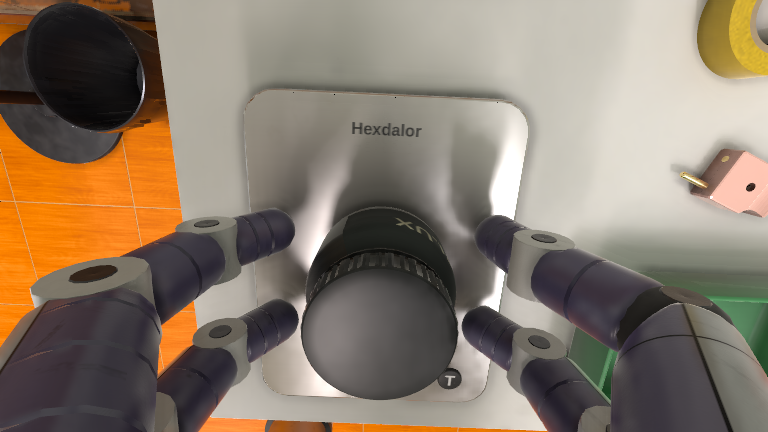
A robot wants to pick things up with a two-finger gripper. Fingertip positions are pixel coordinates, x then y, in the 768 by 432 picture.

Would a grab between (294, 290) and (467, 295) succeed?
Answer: Yes

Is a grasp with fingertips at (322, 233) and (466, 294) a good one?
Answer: Yes

